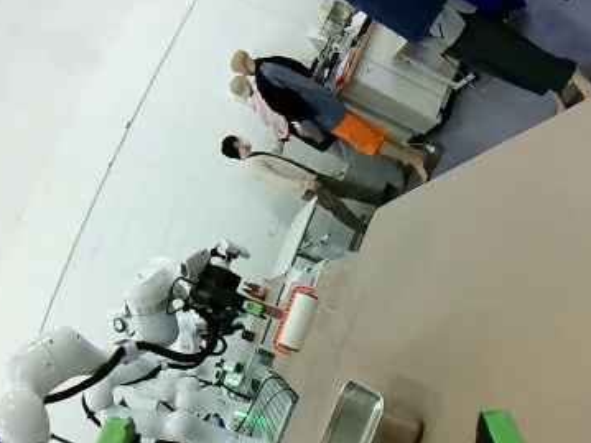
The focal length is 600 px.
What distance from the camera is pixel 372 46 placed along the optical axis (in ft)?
14.031

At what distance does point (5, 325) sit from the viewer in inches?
167.58

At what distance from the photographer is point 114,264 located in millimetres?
4518

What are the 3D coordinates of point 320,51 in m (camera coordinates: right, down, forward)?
(0.195, -1.402, 4.813)

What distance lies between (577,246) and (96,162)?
439.5 centimetres

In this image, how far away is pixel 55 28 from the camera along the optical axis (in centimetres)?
437.0

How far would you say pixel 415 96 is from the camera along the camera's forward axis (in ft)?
14.356

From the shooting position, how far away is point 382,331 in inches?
35.35

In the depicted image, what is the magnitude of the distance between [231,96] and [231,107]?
95 mm

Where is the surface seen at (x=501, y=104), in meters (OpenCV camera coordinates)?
(1.249, -0.731, 3.478)

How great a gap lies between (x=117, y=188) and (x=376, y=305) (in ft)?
12.673

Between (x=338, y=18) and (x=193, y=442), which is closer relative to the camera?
(x=193, y=442)

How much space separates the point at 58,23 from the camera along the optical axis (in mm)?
4377

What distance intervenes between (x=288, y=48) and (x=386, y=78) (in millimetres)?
1020

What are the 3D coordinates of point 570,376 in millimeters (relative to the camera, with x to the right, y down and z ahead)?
(207, 114, 407)

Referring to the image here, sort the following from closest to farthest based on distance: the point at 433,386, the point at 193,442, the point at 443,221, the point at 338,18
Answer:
the point at 433,386, the point at 443,221, the point at 193,442, the point at 338,18

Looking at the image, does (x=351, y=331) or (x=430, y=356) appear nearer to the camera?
(x=430, y=356)

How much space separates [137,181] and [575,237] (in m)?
4.351

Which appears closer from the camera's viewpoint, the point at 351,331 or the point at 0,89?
the point at 351,331

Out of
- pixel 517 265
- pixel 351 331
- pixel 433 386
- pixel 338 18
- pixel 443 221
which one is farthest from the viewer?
pixel 338 18

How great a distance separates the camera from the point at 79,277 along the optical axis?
4.441 m

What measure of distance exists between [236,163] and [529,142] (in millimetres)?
4193

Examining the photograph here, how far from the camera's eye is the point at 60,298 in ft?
14.416
